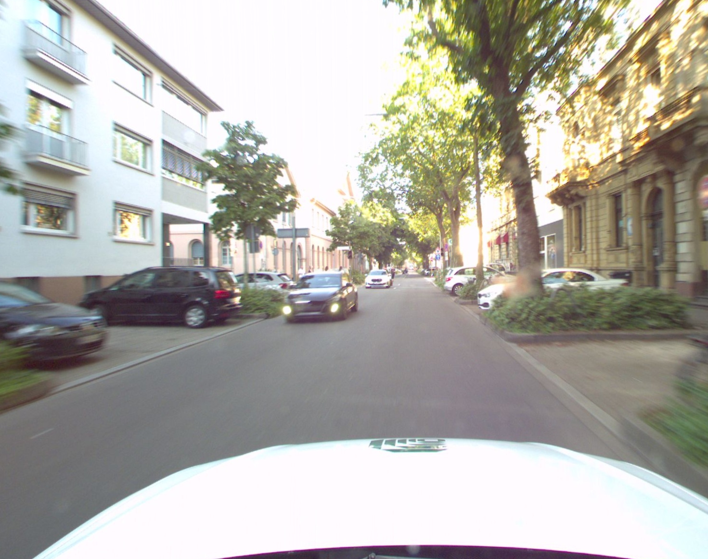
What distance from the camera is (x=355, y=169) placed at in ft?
102

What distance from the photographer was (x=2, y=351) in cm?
630

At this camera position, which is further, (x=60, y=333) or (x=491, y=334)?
(x=491, y=334)

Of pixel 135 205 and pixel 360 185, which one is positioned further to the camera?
pixel 360 185

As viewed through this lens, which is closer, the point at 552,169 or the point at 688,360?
the point at 688,360

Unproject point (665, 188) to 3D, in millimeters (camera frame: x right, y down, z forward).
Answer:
(9989, -2851, 13817)

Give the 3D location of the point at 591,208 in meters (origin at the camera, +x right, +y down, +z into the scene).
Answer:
(11.04, -3.26, 20.40)

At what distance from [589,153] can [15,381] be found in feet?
71.8

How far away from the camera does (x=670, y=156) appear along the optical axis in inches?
506

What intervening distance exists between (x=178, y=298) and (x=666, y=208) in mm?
14834

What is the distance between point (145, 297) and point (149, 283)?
5.61ft

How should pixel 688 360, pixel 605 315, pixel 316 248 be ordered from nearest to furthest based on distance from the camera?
1. pixel 688 360
2. pixel 605 315
3. pixel 316 248

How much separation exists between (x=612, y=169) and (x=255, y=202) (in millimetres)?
14345

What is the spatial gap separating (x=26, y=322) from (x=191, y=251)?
32.9m

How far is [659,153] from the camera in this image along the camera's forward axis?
507 inches

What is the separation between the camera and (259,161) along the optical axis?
1772 centimetres

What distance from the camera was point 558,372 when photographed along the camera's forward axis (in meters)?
6.35

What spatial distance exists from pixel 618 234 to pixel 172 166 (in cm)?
2080

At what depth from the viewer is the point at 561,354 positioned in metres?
7.50

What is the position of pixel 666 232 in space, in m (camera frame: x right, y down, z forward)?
(10.00, -1.48, 13.85)

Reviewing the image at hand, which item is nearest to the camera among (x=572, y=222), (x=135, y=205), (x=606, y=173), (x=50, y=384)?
(x=50, y=384)

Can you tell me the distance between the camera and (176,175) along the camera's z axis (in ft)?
78.8

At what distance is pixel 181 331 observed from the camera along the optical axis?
41.0 ft
